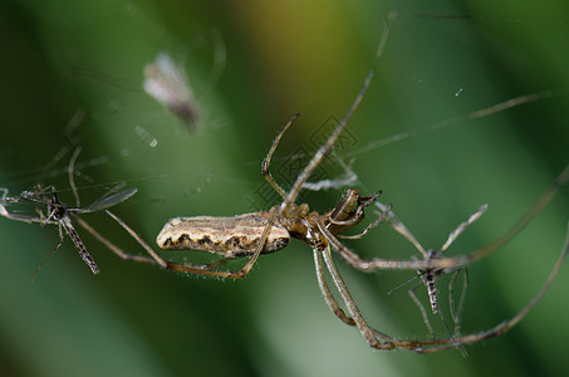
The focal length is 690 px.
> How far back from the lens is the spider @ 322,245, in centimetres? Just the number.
4.2
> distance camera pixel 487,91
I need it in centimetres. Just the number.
4.3
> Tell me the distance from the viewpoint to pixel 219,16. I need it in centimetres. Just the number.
4.9
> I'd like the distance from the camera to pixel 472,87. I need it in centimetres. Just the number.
4.3
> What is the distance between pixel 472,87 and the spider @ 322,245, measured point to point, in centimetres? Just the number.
1.4
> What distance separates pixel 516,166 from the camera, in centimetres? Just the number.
4.4
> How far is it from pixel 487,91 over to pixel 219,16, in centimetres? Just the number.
1.9
